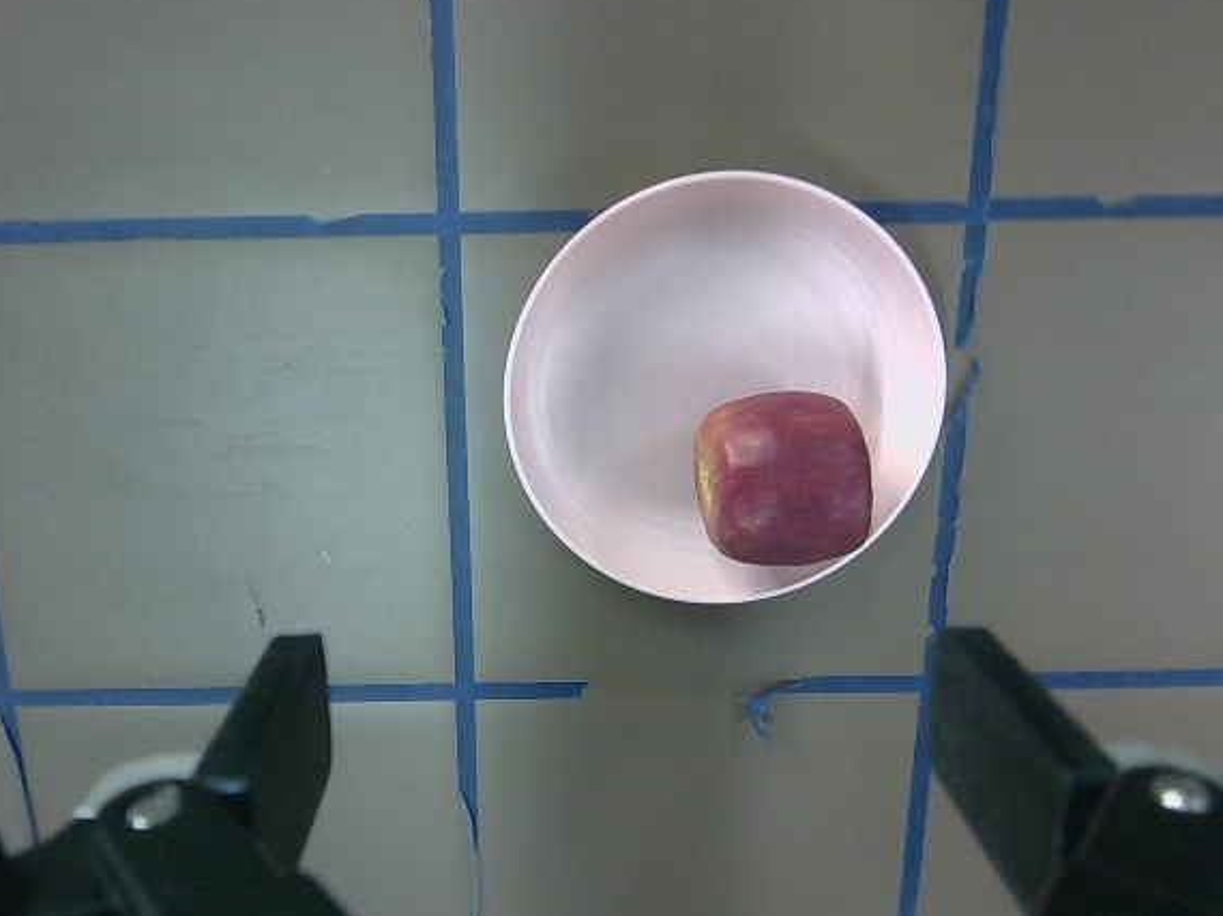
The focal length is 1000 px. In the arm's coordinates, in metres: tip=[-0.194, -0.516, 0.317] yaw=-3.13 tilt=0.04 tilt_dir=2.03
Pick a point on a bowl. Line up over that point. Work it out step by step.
Bowl: pixel (719, 286)
Where the gripper would land: (581, 333)
Gap right in the picture ≈ 0.063 m
Gap up in the picture ≈ 0.020 m
Picture right, in the arm's axes = (cos(yaw), sin(yaw)) = (cos(-3.13), sin(-3.13)) = (-1.000, -0.012)
Picture up, in the arm's axes = (-sin(yaw), cos(yaw)) = (0.012, -1.000)
Move = gap right * picture right + gap up * picture up = 0.063 * (-1.000, -0.012) + 0.020 * (0.012, -1.000) = (-0.063, -0.021) m
Goal = tip + move = (-0.194, -0.516) + (-0.063, -0.021) = (-0.257, -0.537) m
Distance to move = sqrt((-0.063)^2 + (-0.021)^2) = 0.066 m
Lined up before moving (within 0.02 m)? 0.066 >= 0.02, so no
